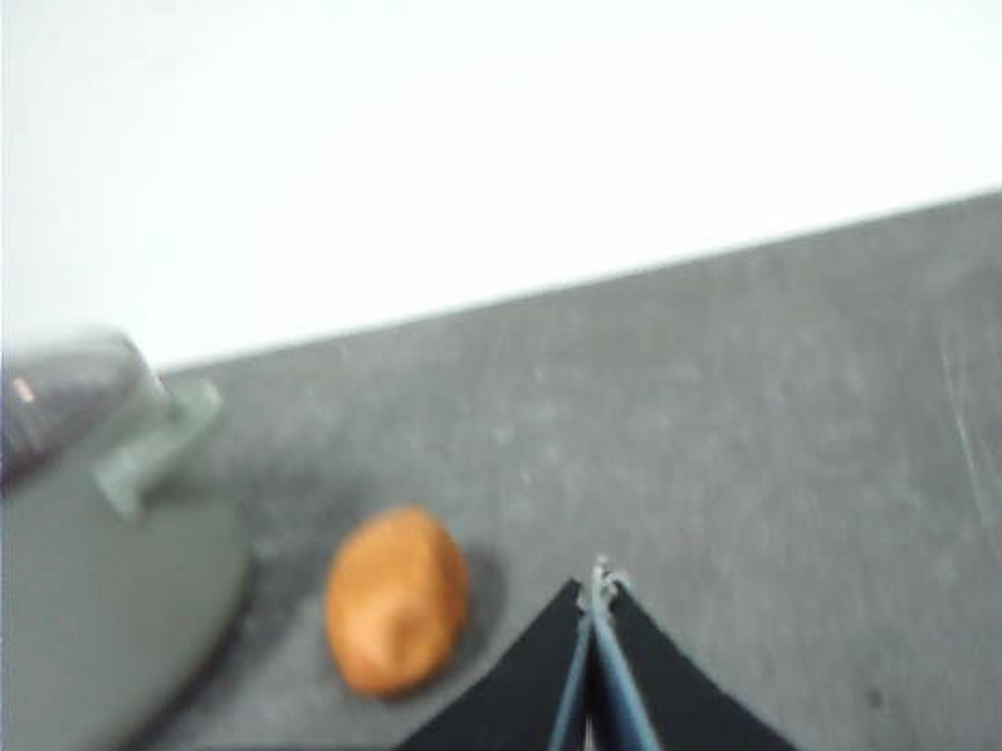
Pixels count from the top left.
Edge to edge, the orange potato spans 2.4 inches.
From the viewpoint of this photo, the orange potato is 13.6 inches away.
